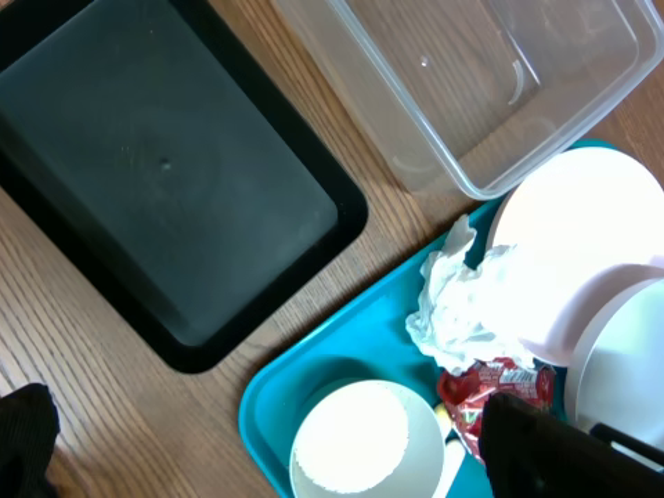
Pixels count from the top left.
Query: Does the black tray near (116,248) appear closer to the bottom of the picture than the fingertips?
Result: No.
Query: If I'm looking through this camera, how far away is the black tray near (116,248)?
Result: Maybe 0.340 m.
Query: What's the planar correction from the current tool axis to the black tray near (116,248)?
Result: Move 0.116 m left and 0.076 m down.
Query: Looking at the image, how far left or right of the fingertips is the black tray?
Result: For the black tray: 0.116 m left.
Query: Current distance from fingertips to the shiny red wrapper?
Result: 0.328 m, roughly.
